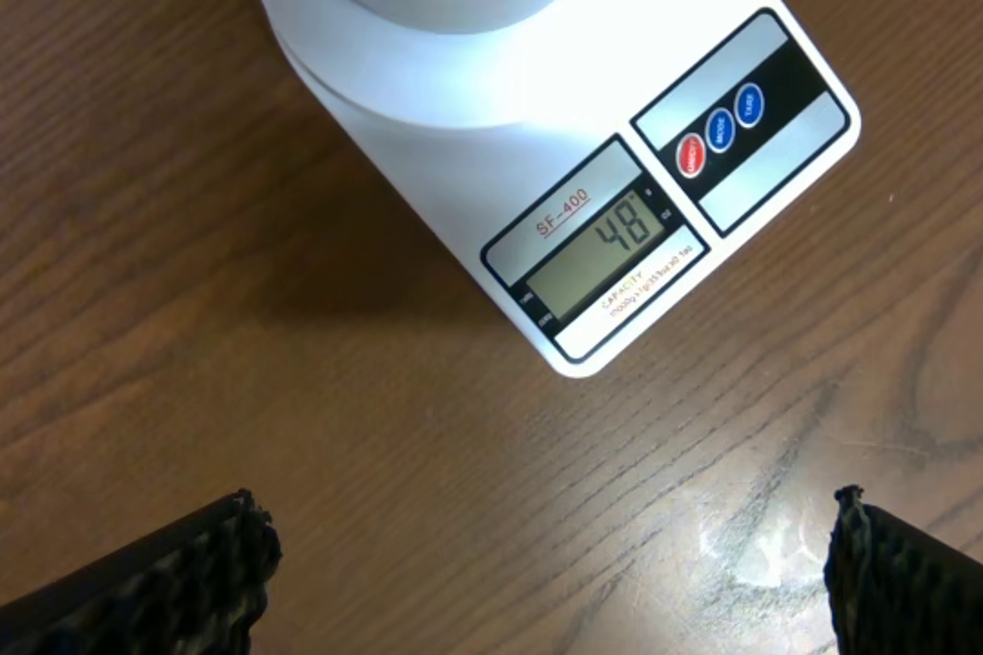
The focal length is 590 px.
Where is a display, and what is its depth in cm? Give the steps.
Position in the image: (627, 228)
Edge pixels: (542, 299), (649, 209)
Span in the image = √((649 - 542)² + (299 - 209)²) = 140 px
True span ≈ 5.1 cm
Depth = focal length · true span / span in the image = 590 · 5.1 / 140 = 21.5 cm
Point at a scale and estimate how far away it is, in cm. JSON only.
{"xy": [597, 133], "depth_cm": 21.3}
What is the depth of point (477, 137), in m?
0.210
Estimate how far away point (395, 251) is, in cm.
23.3
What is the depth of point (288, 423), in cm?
23.2
